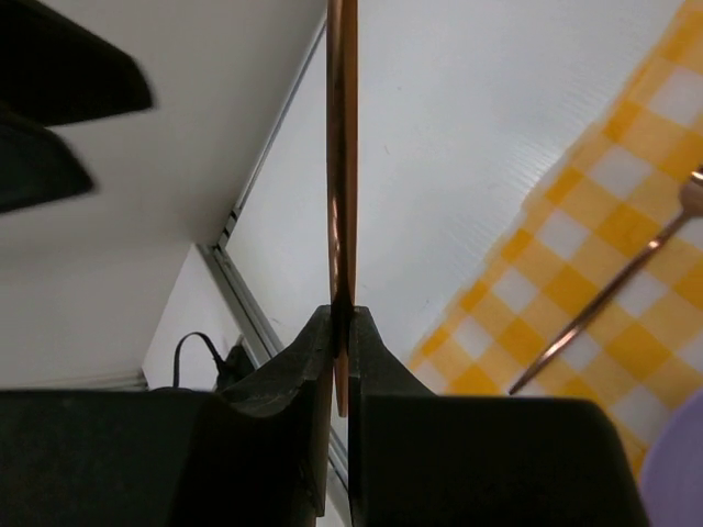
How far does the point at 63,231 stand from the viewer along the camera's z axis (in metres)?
0.530

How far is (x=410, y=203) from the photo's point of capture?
14.93 inches

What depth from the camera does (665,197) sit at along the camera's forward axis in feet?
0.799

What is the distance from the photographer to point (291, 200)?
50.2cm

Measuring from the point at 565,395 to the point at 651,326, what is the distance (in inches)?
2.64

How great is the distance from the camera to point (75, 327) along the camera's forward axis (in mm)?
629

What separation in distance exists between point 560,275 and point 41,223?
0.565 metres

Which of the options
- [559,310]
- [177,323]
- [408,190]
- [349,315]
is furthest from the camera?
[177,323]

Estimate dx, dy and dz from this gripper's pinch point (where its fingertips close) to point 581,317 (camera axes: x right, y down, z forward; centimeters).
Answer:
(14.4, 1.7, 11.9)

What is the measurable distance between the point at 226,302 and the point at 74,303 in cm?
23.0

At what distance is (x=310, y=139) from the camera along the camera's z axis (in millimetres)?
488

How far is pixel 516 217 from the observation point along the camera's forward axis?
0.308m

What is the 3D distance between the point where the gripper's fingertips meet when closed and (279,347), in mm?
365

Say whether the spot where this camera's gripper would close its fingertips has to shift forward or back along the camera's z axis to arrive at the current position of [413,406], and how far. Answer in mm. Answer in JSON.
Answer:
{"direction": "back", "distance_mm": 116}

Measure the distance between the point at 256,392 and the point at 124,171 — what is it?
0.544 m

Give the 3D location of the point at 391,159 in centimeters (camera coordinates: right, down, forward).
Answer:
(2.8, -9.3, 39.9)

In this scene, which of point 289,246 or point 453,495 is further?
point 289,246

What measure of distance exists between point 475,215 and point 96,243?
1.624ft

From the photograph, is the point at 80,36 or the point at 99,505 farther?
the point at 80,36

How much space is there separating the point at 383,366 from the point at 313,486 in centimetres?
2.8

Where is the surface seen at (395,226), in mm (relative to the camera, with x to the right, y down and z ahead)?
(31, -30, 388)

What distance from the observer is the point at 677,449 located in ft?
0.720

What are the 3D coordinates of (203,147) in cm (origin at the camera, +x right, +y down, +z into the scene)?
(-20.6, -14.8, 56.2)

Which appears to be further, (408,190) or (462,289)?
(408,190)

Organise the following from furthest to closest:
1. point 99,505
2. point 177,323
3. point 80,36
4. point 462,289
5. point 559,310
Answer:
point 177,323 > point 462,289 > point 559,310 > point 80,36 > point 99,505

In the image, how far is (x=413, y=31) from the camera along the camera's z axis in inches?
15.46

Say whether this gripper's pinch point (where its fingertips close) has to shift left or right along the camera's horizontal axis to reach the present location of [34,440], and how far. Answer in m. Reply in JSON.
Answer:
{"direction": "left", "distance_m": 0.018}
